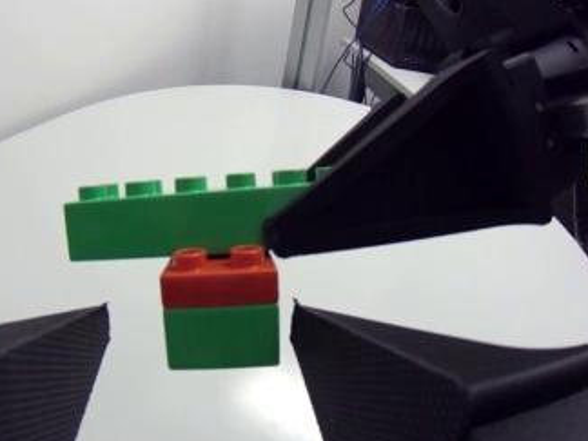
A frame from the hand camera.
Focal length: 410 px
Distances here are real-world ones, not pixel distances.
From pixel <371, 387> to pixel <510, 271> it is 20.3 in.
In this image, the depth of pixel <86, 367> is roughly 3.6 in.
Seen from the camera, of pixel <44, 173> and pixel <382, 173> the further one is pixel <44, 173>.
